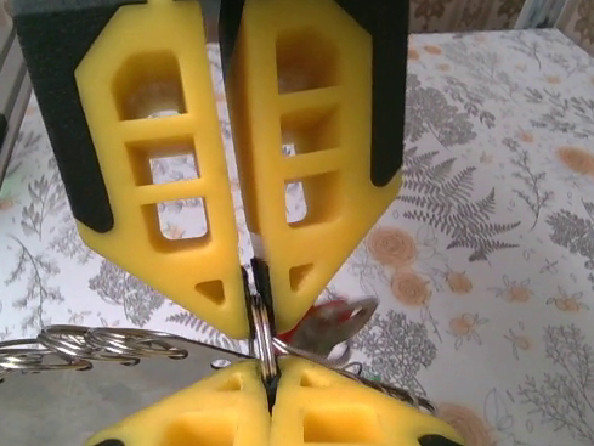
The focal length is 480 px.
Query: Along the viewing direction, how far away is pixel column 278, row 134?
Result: The depth is 0.079 m.
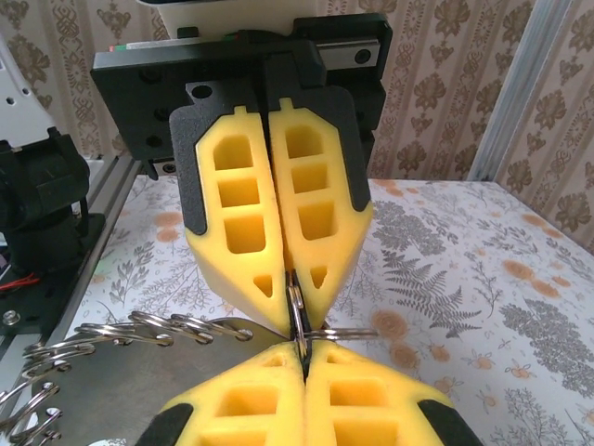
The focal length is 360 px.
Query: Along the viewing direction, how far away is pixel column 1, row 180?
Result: The depth is 0.304 m.
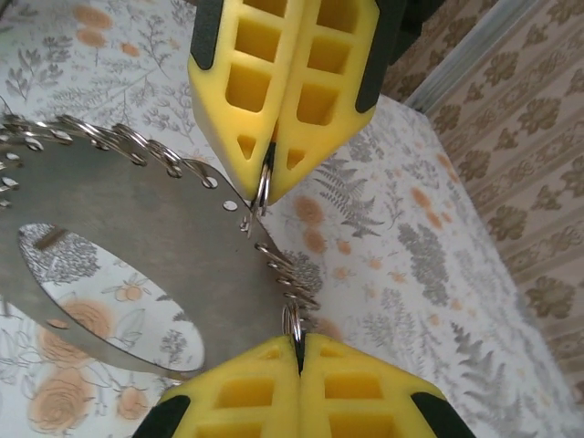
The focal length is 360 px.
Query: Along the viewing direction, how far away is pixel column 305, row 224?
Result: The depth is 0.390 m.
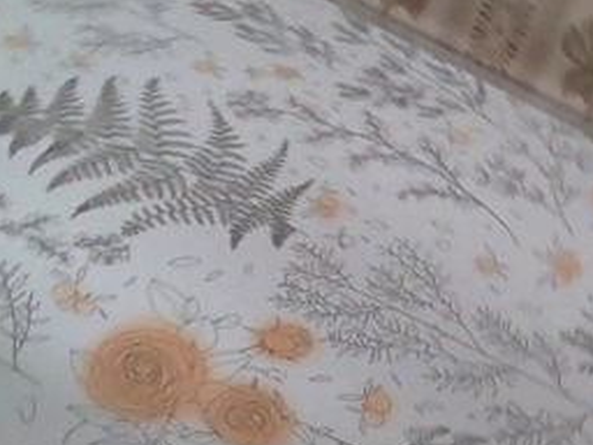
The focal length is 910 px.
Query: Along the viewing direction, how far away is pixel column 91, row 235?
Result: The depth is 0.388 m.
